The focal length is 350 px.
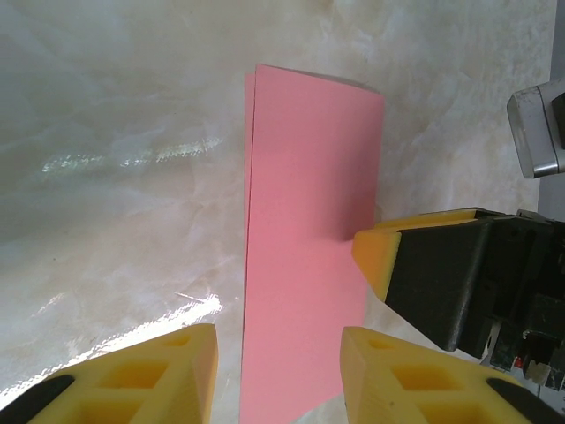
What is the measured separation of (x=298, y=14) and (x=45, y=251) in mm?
149

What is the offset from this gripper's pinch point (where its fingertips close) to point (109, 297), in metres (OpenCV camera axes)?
(-0.064, -0.003, 0.037)

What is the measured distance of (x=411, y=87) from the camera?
0.771 feet

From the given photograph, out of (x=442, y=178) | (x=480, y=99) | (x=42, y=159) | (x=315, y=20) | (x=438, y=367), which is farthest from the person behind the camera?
(x=480, y=99)

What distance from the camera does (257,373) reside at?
0.606 ft

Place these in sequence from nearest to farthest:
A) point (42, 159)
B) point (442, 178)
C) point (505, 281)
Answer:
1. point (42, 159)
2. point (505, 281)
3. point (442, 178)

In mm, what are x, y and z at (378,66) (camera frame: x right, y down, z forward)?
(62, -90, 210)

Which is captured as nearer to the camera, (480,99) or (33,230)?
(33,230)

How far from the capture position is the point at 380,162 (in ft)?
0.738

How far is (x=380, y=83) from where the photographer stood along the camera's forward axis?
213 mm

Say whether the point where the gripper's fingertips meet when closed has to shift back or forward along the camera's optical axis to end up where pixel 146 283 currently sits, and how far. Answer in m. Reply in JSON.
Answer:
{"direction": "forward", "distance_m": 0.045}

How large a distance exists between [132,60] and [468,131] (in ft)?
0.918

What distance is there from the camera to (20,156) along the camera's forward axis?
0.107m

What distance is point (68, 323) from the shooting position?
12.3 centimetres

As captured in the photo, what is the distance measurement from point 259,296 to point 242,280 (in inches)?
0.60

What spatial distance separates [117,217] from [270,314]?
9.4 centimetres

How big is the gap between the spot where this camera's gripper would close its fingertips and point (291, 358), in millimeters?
117

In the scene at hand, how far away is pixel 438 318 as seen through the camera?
142 mm

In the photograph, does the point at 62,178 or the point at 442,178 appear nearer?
the point at 62,178

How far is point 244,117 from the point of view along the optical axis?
0.512 feet

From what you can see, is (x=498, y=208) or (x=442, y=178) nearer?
(x=442, y=178)

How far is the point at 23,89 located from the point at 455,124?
28.7 cm

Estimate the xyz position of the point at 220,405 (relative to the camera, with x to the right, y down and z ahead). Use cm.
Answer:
(-2.8, 9.5, 17.2)

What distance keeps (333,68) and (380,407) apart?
169 mm

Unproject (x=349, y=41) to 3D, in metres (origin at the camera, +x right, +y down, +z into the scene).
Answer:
(0.040, -0.096, 0.190)

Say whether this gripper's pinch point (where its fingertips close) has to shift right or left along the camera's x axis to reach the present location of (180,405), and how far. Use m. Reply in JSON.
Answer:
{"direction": "left", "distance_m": 0.018}

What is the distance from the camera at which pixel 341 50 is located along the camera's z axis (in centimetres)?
18.8
